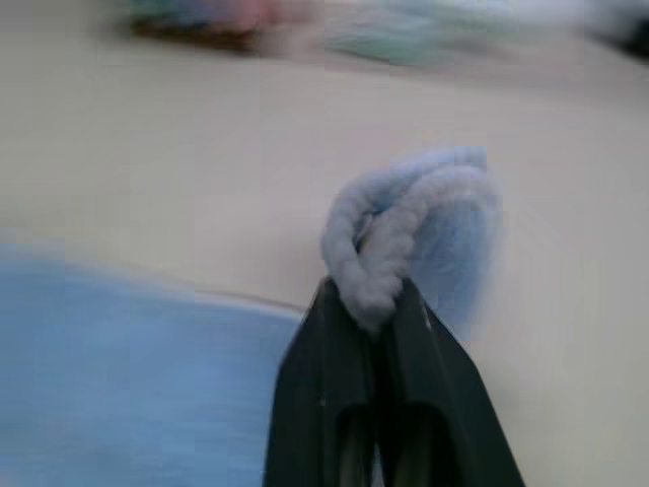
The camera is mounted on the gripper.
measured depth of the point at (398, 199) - 9.2 centimeters
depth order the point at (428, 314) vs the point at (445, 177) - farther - the point at (445, 177)
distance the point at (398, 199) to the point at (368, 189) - 0.8 centimeters
